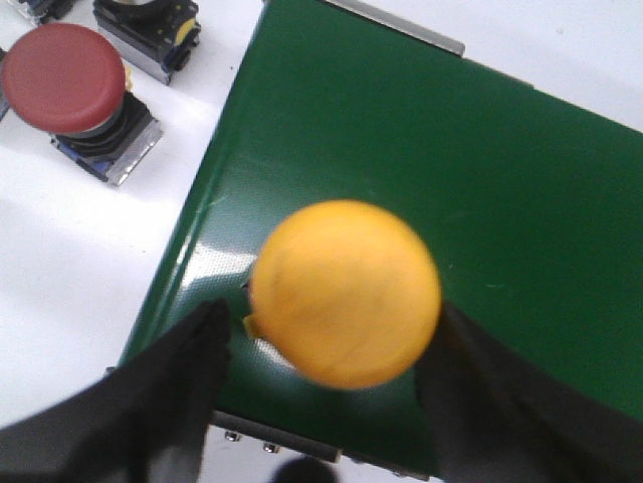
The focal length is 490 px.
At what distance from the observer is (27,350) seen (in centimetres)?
21.6

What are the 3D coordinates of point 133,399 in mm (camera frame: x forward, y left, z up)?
(75, 29, -27)

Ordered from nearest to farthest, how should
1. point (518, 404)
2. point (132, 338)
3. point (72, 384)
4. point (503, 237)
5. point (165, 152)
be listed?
point (518, 404) → point (132, 338) → point (503, 237) → point (72, 384) → point (165, 152)

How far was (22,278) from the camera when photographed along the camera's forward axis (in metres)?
0.219

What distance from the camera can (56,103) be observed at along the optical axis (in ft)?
0.530

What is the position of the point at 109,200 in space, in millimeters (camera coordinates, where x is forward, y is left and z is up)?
(231, 99, 9)

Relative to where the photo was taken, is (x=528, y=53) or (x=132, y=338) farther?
(x=528, y=53)

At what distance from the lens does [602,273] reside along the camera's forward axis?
190 millimetres

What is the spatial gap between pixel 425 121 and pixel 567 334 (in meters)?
0.095

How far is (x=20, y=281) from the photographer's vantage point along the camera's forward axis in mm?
219

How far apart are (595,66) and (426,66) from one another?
0.157m

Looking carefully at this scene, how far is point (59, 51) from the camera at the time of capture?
164 mm

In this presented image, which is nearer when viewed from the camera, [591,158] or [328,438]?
[328,438]

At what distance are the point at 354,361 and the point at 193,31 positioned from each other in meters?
0.182

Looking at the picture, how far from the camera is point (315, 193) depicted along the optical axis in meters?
0.177

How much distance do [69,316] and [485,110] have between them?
0.198m

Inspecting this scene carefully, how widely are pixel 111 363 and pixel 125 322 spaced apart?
19 mm

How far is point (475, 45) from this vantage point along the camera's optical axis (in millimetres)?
278

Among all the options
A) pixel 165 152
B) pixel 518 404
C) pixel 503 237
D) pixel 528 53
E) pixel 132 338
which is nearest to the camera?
pixel 518 404

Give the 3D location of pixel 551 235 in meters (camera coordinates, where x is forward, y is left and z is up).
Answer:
(0.189, -0.087, -0.006)

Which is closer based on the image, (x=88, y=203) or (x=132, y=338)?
(x=132, y=338)

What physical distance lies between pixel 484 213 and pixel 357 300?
0.099m

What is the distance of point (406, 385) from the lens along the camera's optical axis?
0.171 meters
